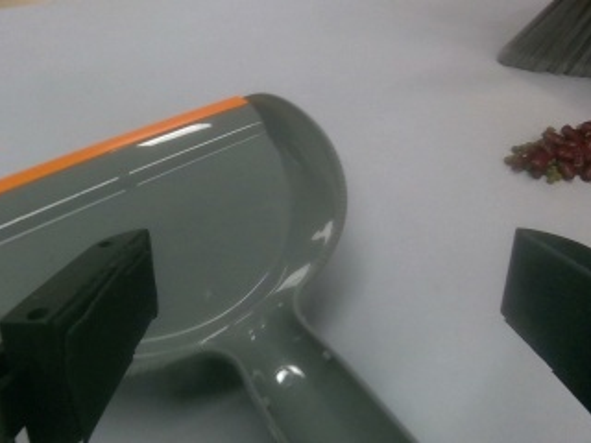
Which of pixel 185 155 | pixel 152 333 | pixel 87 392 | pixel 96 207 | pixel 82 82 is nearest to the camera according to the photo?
pixel 87 392

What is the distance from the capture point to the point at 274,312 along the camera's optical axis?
0.546 feet

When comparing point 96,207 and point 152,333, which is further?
point 96,207

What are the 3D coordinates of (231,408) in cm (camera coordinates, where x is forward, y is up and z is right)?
(14.2, -6.7, -2.3)

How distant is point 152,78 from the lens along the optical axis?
266 millimetres

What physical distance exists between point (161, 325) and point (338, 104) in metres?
0.177

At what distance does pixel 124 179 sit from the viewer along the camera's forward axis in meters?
0.201

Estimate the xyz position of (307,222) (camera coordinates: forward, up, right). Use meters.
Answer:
(0.197, 0.000, 0.006)

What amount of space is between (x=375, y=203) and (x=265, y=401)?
112 millimetres

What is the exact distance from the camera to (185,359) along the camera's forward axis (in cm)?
15.1

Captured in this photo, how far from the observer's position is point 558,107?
277 millimetres

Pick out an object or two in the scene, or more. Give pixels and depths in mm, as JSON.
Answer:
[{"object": "grey dustpan", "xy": [174, 213], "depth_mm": 193}]

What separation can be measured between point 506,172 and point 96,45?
0.290 meters

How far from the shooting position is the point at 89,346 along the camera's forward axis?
0.204 ft

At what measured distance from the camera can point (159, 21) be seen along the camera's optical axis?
1.036 ft

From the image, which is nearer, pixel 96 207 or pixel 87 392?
pixel 87 392

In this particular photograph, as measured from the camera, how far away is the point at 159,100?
25.1 centimetres

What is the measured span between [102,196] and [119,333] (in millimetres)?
142
